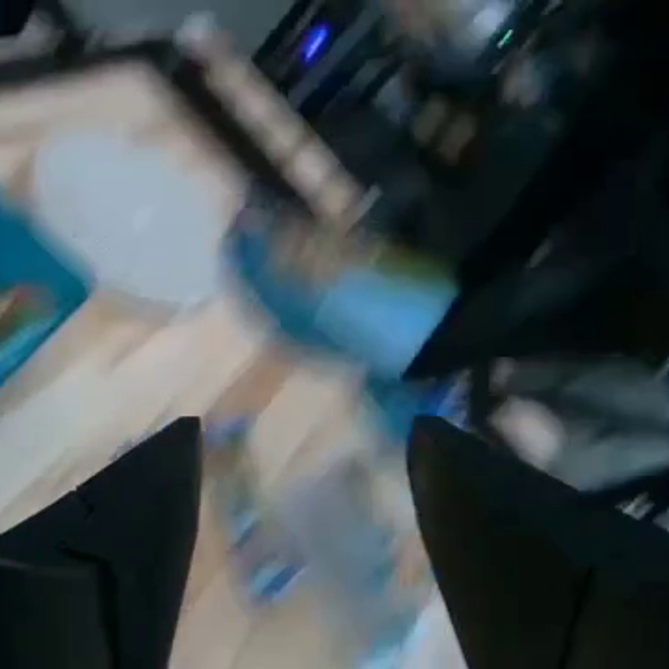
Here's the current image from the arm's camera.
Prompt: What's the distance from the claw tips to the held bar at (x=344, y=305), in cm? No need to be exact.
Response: approx. 5 cm

